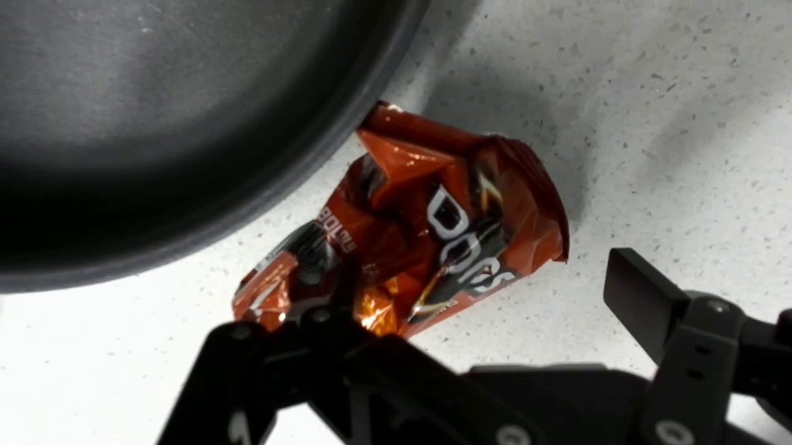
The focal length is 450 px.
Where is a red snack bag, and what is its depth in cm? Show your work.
Position in the image: (441, 218)
Edges: (235, 297), (533, 152)
Size in pixels = √((533 − 235)² + (297 − 152)²) = 331 px
True size ≈ 11.4 cm
Depth = focal length × true size ÷ size in pixels = 450 × 11.4 ÷ 331 = 15.5 cm
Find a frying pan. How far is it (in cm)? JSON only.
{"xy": [185, 101], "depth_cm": 17.1}
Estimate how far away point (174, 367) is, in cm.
23.1
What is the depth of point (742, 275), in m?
0.232
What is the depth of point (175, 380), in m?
0.234
